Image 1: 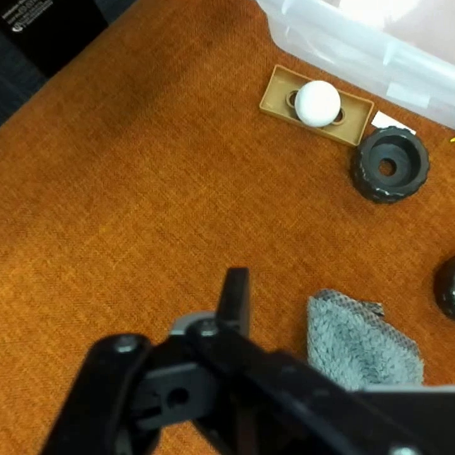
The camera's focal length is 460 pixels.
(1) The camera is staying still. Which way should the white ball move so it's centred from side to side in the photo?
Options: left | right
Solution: left
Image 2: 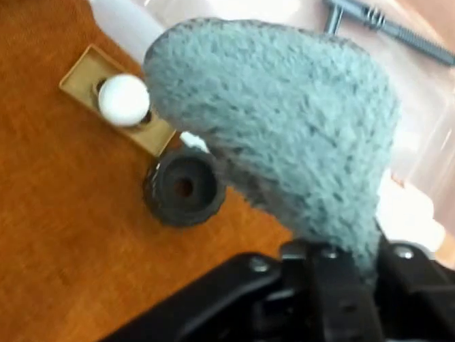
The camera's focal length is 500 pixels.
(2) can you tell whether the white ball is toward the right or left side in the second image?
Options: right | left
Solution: left
